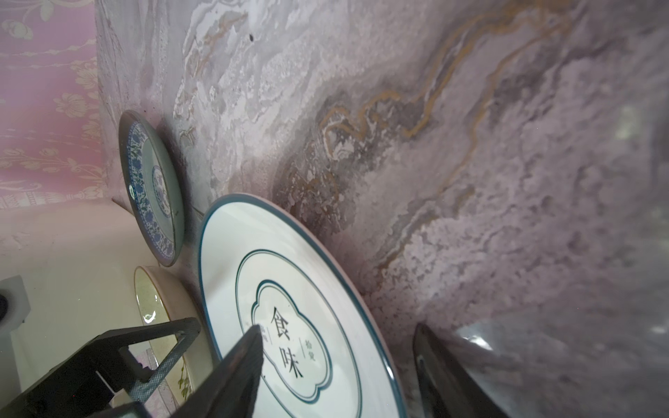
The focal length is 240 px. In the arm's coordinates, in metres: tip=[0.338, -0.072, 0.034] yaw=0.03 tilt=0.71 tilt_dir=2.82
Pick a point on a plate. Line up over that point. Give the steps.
Plate: at (275, 282)
Where the gripper would land: (350, 321)
Error right in the image ≈ -0.060 m
Error up in the image ≈ -0.007 m (measured in the arm's xy plane; from this camera angle, the point appears above the landing spot)
Image right, in the arm's axes = (cos(yaw), sin(yaw)) = (cos(0.03), sin(0.03)) = (1.000, 0.030)
Image up, in the arm's axes = (-sin(yaw), cos(yaw)) = (-0.030, 1.000)
Move = error right × image right + error up × image up = -0.060 × (1.000, 0.030) + (-0.007) × (-0.030, 1.000) = (-0.060, -0.009) m
Goal = tip + move = (0.338, -0.072) + (-0.060, -0.009) = (0.278, -0.081) m
Distance to move = √((-0.060)² + (-0.009)²) = 0.061 m
Lined up before moving (within 0.02 m)? 0.061 ≥ 0.02, so no
